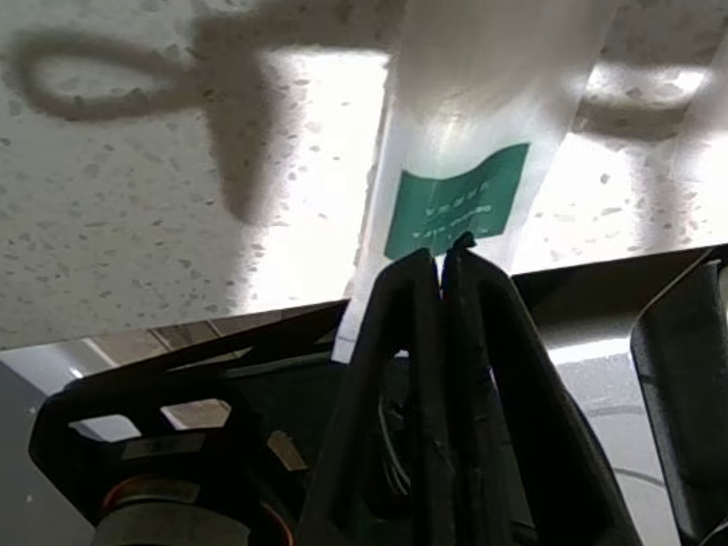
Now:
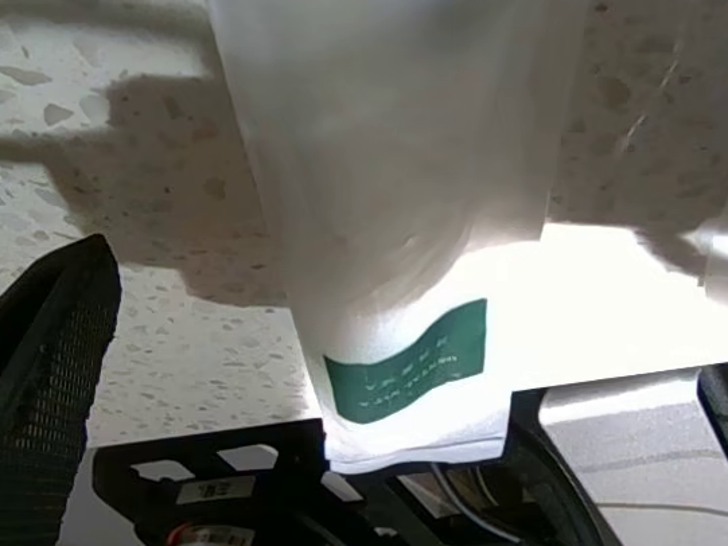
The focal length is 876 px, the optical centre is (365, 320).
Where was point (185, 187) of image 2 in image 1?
[318, 8]
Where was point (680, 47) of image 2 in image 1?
out of view
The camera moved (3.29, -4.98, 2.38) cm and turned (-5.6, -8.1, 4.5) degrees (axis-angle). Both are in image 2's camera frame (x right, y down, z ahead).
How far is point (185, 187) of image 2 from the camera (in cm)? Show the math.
In image 1: (318, 8)
Lens distortion: small
Corrected for the turn = (318, 8) rotated by (5.6, 8.1, -4.5) degrees = (414, -93)
Disparity in y = -93 - 187 = -280 px
Pixels from centre = -93 - 320 = -413 px
Depth = (focal length * move down - pixels from centre * move ahead) / disparity = (876 * (-4.98) - (-413) * 2.38) / (-280) = (-4362.48 - (-982.94)) / (-280) = -3379.54 / (-280) = 12.1 cm
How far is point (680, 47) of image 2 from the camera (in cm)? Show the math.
In image 1: out of view, so can't triangulate
Depth by eye: about 9.1 cm
